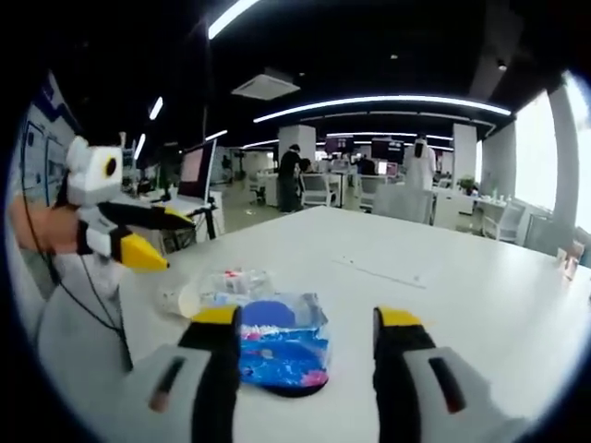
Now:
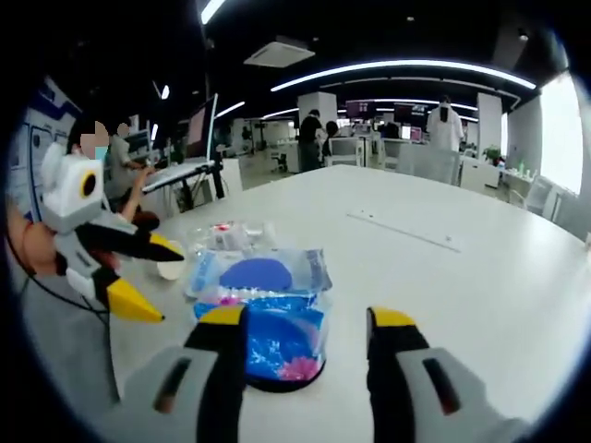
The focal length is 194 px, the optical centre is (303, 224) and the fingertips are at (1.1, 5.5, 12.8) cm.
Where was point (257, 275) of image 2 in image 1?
[265, 314]
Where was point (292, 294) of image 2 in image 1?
[300, 329]
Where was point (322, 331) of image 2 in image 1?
[327, 352]
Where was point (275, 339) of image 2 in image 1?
[291, 359]
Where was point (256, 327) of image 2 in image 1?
[278, 352]
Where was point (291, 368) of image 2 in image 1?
[306, 377]
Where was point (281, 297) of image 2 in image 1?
[292, 331]
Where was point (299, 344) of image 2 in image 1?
[310, 361]
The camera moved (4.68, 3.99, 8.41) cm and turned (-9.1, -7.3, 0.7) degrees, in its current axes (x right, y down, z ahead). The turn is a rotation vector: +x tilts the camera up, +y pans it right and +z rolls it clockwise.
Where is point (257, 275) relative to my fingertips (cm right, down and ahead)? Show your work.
Match in image 1: (265, 314)
Lens distortion: small
Without the rotation = (265, 314) rotated by (9.1, 7.3, -0.7) degrees = (292, 278)
Parallax in x = 292 - 257 = 35 px
Pixels from centre = 292 - 303 = -11 px
Depth = (focal length * move right - pixels from centre * move ahead) / parallax = (194 * 4.68 - (-11) * 8.41) / 35 = (907.92 - (-92.51)) / 35 = 1000.43 / 35 = 28.6 cm
Right of the camera ~ -7.2 cm
Down from the camera ~ 7.9 cm
Offset = (right, down, depth) - fingertips = (-7.2, 7.9, 28.6) - (1.1, 5.5, 12.8) = (-8.3, 2.4, 15.8) cm
Between the fingers? no
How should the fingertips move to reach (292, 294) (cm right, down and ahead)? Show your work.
Match in image 1: (300, 329)
Lens distortion: small
Without the rotation = (300, 329) rotated by (9.1, 7.3, -0.7) degrees = (325, 292)
Parallax in x = 325 - 292 = 33 px
Pixels from centre = 325 - 303 = 22 px
Depth = (focal length * move right - pixels from centre * move ahead) / parallax = (194 * 4.68 - 22 * 8.41) / 33 = (907.92 - 185.02) / 33 = 722.9 / 33 = 21.9 cm
Right of the camera ~ -1.4 cm
Down from the camera ~ 8.4 cm
Offset = (right, down, depth) - fingertips = (-1.4, 8.4, 21.9) - (1.1, 5.5, 12.8) = (-2.5, 2.9, 9.1) cm
Between the fingers? no
